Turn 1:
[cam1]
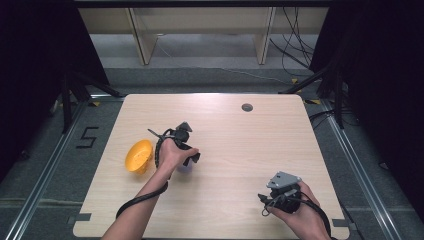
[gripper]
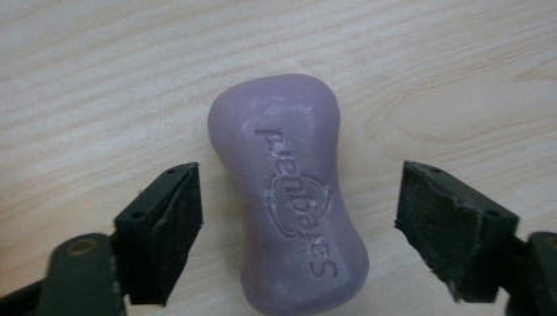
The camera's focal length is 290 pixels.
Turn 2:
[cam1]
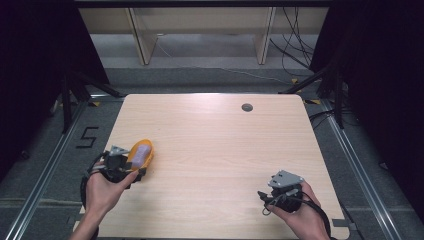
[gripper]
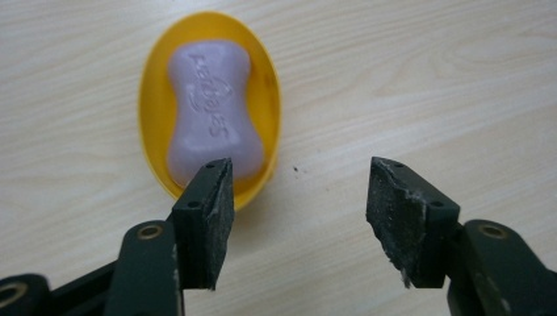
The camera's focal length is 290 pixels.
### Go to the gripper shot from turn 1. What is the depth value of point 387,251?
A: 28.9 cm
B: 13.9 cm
B

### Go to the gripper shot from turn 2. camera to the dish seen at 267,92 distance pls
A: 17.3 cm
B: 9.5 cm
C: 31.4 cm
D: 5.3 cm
A

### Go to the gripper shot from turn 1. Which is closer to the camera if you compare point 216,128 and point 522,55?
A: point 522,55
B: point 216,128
B

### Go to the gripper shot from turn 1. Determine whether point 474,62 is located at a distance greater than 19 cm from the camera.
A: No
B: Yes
A

